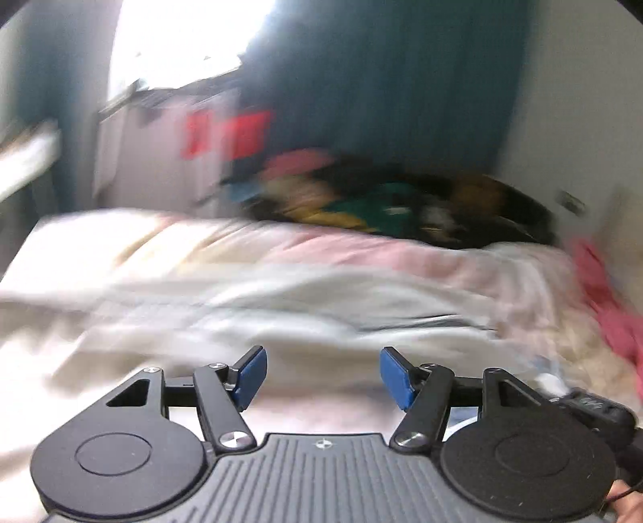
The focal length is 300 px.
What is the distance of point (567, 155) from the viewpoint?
1.180m

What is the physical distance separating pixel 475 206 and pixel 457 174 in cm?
24.7

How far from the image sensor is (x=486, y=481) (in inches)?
1.61

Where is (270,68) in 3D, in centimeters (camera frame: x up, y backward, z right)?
(108.3, -127.8, -28.1)

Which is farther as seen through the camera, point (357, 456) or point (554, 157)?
point (554, 157)

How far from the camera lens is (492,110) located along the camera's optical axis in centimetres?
149.4

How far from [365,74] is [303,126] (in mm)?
457

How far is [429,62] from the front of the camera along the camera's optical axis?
4.361 ft

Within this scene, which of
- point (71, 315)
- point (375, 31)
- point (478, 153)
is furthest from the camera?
point (478, 153)

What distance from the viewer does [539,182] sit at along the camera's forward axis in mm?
1402

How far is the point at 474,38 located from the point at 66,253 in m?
2.153

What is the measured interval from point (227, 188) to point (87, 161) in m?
0.953

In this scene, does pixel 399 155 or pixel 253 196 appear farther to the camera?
pixel 399 155

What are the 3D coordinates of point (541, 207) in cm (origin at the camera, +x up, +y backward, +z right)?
(41.1, -141.9, 131.1)

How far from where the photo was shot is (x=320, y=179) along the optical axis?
1.309 meters

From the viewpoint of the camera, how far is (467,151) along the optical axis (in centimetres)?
163.0

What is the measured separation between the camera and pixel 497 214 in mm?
1456
